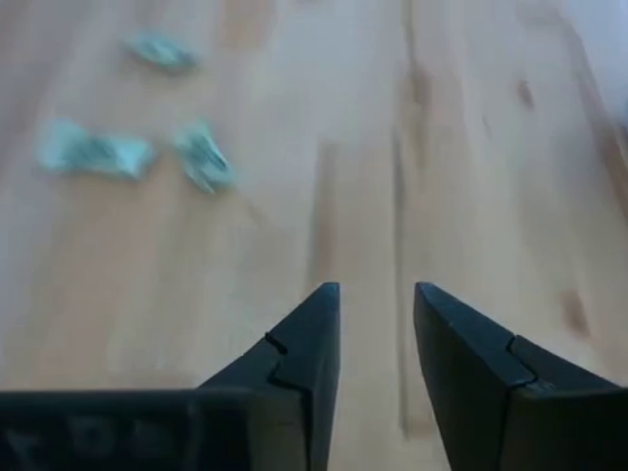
Where along the depth axis is point column 274, row 349, counting from the camera? I need it in meters.
=> around 0.070 m
the camera and point column 33, row 365 less than 0.08 m apart?
=> no
Is it the case that point column 376, row 41 lies farther from the camera than point column 215, row 332?
=> yes
What's the z-distance of point column 301, row 141 from the camera? I need it in meters.
=> around 0.249 m
is the camera less than 0.5 m away from point column 93, row 97
=> yes
